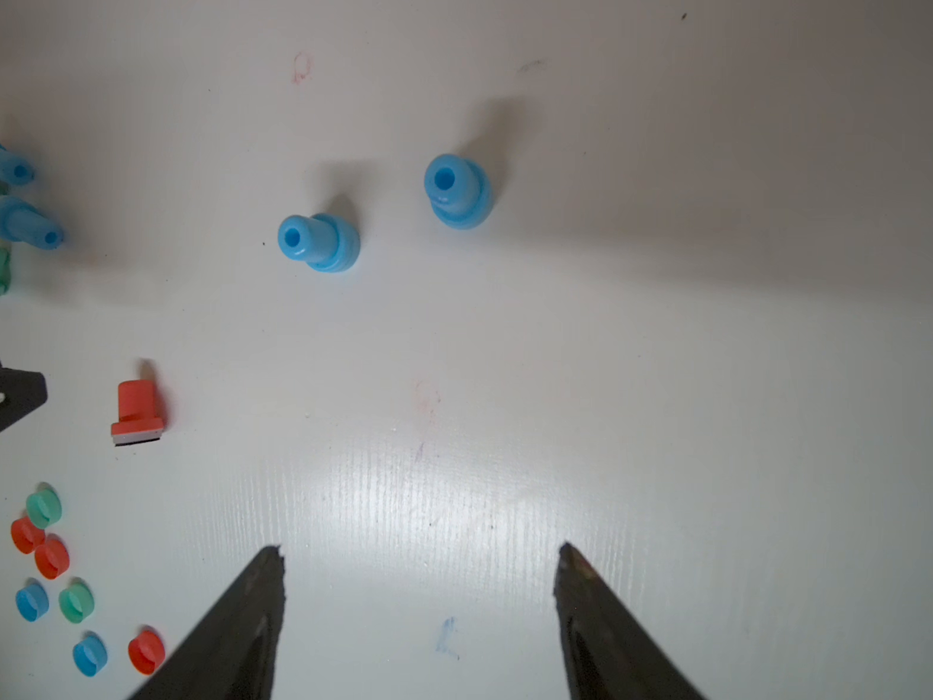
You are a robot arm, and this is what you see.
If the gripper moved sideways into the blue cap at (32, 600), which side of the gripper, right or left, would lead into the contact, as the camera sees it?
left
Measured horizontally, which side edge of the photo is a longer distance from the red cap at (147, 649): left or right?
right
